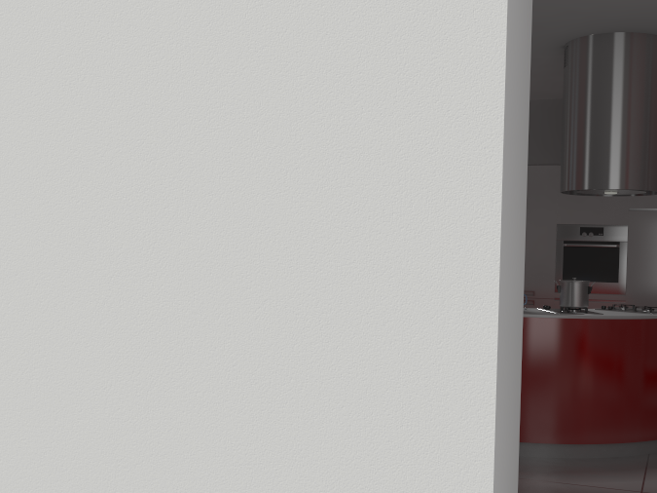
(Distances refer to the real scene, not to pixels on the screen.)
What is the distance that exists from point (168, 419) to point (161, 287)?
1.07 ft

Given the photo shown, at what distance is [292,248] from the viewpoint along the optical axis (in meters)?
2.02

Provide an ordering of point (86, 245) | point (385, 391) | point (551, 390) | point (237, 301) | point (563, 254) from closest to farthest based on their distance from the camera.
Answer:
point (385, 391) < point (237, 301) < point (86, 245) < point (551, 390) < point (563, 254)

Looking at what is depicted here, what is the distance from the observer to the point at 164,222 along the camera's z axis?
2.16m

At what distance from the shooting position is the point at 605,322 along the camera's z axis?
5.15 metres

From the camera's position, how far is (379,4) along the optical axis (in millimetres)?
1949

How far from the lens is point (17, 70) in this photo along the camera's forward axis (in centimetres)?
234

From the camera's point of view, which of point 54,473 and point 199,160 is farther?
point 54,473

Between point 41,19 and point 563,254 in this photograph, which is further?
point 563,254

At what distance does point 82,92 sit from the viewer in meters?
2.26

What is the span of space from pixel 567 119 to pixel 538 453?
2106mm

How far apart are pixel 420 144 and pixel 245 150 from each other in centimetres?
43

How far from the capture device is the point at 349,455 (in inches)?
77.2

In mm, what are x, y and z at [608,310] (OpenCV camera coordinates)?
(1861, 422, 5626)

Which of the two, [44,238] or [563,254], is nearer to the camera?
[44,238]

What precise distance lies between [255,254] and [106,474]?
704mm

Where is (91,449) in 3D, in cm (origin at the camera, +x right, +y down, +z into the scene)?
(-61, 52, 224)

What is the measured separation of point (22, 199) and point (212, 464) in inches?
34.1

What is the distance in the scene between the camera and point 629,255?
7194 mm

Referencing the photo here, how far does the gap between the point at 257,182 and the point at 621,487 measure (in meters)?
3.33

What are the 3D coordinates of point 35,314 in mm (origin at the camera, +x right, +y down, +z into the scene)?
(-768, 179, 2310)

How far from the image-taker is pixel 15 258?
2339 millimetres

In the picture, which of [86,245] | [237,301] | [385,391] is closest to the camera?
[385,391]
